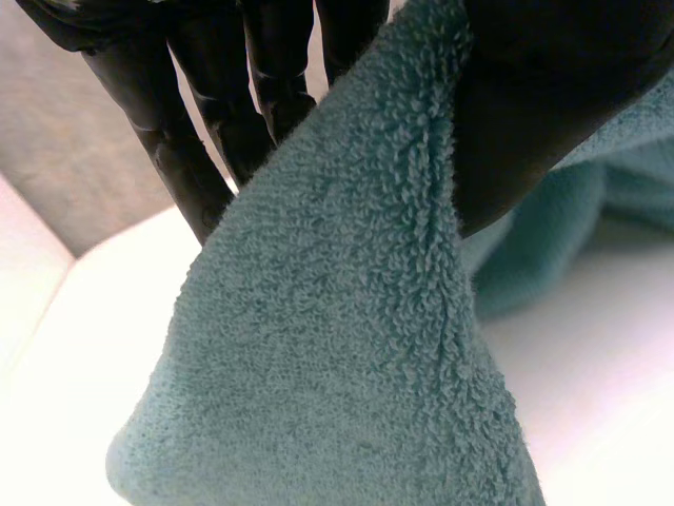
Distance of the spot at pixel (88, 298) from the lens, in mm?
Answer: 515
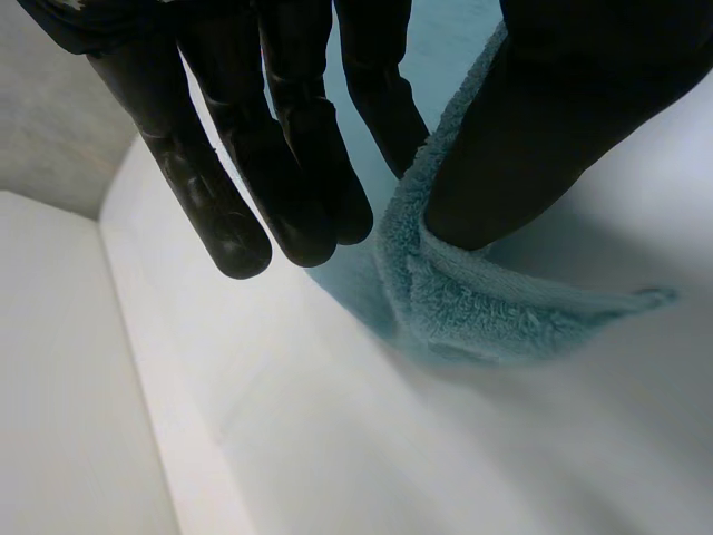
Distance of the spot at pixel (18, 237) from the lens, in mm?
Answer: 525
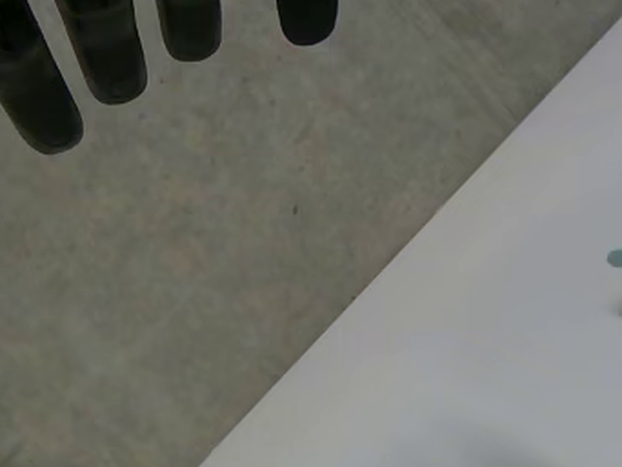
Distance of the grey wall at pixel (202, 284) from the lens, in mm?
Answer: 647
